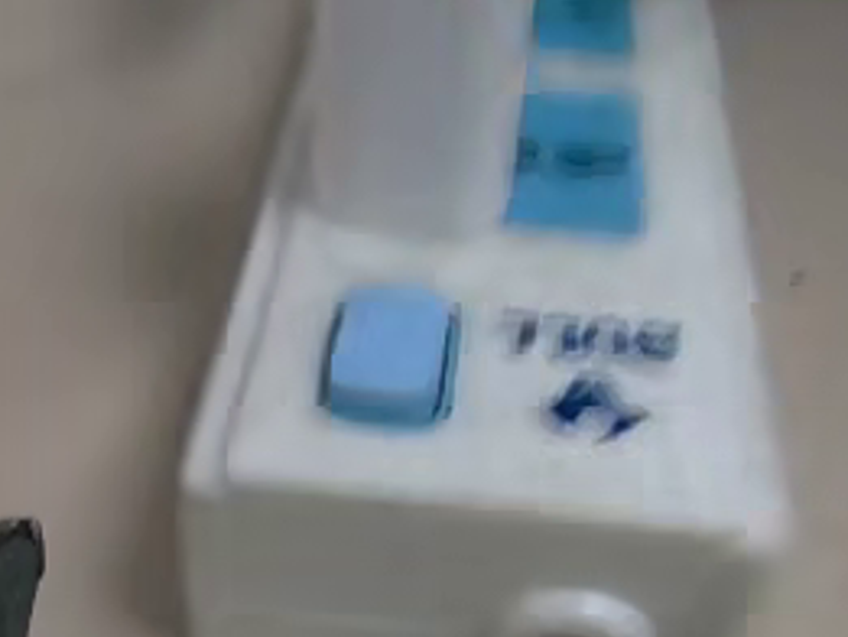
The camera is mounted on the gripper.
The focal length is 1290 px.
distance camera the blue switch located at (391,346)
(in inches) Reply in plain English. Answer: Depth: 5.0 inches.
Quick check: width of the blue switch located at (391,346) in inches? Reply in plain English. Answer: 0.5 inches or so.
